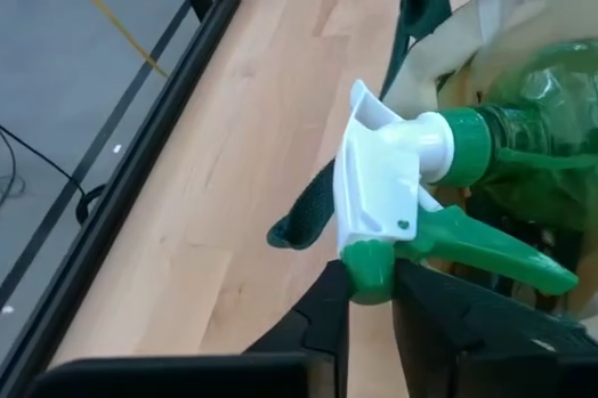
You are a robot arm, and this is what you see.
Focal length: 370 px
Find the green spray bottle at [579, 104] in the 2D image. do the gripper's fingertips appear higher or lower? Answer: Lower
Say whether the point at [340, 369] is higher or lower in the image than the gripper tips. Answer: Lower
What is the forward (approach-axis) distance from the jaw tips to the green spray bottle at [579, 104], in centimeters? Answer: Around 4.8 centimeters
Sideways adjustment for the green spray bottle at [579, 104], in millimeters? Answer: Right by 84 millimeters
